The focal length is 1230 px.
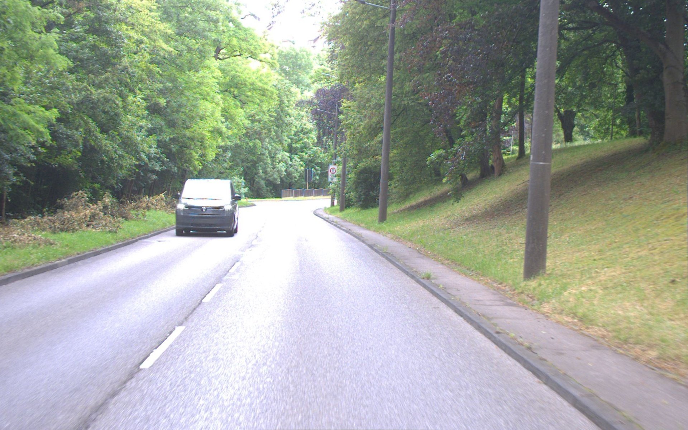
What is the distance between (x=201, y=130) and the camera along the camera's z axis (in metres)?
63.7

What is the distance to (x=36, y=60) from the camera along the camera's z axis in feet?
86.0

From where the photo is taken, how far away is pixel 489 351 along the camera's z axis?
1193 centimetres

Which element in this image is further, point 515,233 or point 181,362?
point 515,233

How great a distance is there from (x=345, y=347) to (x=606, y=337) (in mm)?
2804

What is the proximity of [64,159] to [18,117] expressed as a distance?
41.2 ft

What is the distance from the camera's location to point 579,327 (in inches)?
540

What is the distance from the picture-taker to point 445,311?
52.1 ft

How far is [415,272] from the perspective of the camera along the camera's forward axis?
23.2m

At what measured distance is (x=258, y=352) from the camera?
11.6m

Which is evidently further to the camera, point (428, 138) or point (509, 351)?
point (428, 138)

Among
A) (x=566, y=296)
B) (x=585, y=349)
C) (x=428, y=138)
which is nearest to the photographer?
(x=585, y=349)

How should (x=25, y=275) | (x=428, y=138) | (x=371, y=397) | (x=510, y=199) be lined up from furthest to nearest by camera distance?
(x=428, y=138), (x=510, y=199), (x=25, y=275), (x=371, y=397)

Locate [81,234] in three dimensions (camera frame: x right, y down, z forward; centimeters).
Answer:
(-640, 58, 3027)

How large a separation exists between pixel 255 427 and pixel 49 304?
8.85 meters

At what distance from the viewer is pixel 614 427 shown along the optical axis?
7839 millimetres

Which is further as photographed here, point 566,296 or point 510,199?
point 510,199

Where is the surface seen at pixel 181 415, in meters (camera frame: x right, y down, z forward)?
(-1.08, 1.37, 8.29)

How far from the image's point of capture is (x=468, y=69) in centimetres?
3298

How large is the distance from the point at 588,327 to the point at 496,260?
9573 mm

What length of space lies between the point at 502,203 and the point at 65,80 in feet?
54.6

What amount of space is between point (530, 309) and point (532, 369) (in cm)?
502

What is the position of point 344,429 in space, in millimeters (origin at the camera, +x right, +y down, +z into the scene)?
(22, 1404, 7936)
